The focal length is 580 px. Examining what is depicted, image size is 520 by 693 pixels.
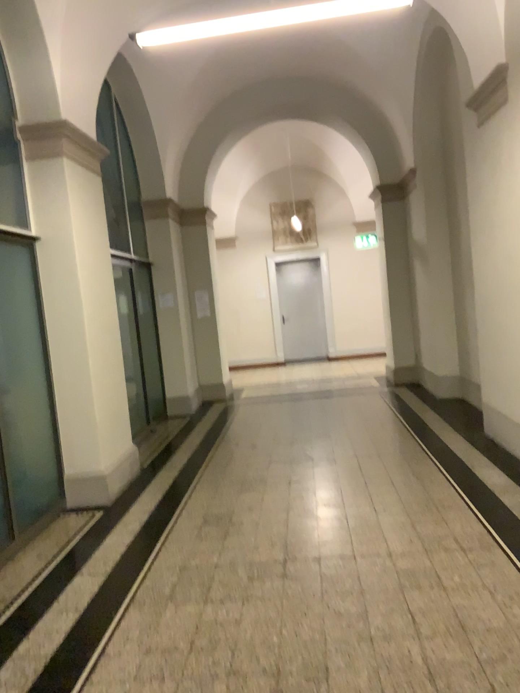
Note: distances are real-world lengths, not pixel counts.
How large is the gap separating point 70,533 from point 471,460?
9.84 feet

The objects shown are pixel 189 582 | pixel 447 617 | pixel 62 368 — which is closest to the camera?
pixel 447 617

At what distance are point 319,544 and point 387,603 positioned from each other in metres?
0.75

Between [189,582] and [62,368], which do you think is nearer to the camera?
[189,582]

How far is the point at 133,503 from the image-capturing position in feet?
15.0

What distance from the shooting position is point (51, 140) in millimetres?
4473

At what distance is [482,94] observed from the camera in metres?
4.80

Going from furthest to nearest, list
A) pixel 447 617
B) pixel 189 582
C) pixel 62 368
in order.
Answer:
1. pixel 62 368
2. pixel 189 582
3. pixel 447 617

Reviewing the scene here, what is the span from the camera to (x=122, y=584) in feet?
10.7

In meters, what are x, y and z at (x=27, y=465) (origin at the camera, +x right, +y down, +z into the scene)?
(-1.68, 0.92, 4.21)

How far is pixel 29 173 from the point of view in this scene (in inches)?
176

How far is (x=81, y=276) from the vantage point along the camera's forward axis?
4672 mm

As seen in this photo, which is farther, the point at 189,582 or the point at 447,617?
the point at 189,582

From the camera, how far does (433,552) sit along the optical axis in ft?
10.6

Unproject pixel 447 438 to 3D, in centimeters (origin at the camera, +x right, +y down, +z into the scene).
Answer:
(161, 85, 496)

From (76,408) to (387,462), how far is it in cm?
258

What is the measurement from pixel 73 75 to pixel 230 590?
393 centimetres

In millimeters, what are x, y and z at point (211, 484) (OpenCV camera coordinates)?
(-400, 1227, 4887)

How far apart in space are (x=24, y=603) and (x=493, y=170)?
4.44m

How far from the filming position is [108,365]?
16.2 ft

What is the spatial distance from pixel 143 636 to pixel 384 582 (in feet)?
4.00

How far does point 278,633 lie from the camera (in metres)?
2.58
